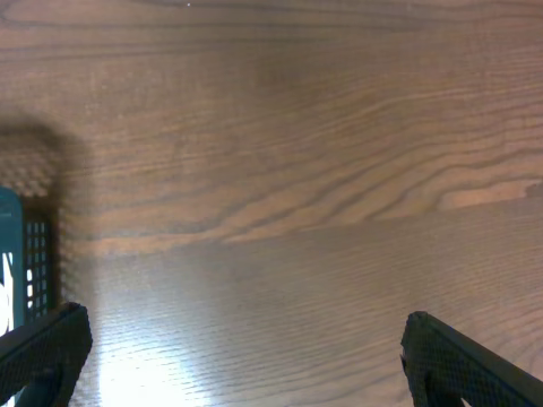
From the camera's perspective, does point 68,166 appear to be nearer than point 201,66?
Yes

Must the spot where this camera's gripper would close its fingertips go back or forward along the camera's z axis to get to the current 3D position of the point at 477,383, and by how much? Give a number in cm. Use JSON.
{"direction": "back", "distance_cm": 2.6}

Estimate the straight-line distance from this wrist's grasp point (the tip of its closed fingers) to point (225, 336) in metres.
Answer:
0.269

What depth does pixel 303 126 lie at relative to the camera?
1.218 feet

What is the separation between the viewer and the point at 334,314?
1.195 feet

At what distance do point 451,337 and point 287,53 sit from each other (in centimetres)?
34.6

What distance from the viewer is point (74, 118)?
334 millimetres

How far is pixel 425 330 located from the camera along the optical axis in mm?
87

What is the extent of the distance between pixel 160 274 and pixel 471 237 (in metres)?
0.316

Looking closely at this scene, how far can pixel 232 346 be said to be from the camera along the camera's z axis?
1.135 ft

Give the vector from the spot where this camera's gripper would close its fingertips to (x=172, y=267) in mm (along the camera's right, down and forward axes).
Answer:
(-86, 26, 247)

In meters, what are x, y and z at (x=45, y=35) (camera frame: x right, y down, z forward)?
(-0.217, -0.162, 0.334)

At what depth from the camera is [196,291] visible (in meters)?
0.344

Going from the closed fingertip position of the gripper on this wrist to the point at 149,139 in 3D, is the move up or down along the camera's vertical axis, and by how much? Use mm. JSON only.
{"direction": "up", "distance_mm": 96}

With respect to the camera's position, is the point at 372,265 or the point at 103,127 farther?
the point at 372,265

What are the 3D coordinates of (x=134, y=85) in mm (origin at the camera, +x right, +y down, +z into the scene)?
(-133, -115, 345)

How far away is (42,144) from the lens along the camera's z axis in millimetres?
328

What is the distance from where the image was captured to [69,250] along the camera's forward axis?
326mm

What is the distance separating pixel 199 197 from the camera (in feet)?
1.147

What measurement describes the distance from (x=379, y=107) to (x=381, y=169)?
2.50 inches

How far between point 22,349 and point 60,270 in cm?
29.5

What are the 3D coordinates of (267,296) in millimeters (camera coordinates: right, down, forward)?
(-4, 90, 354)

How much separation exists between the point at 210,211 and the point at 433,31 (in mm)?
305
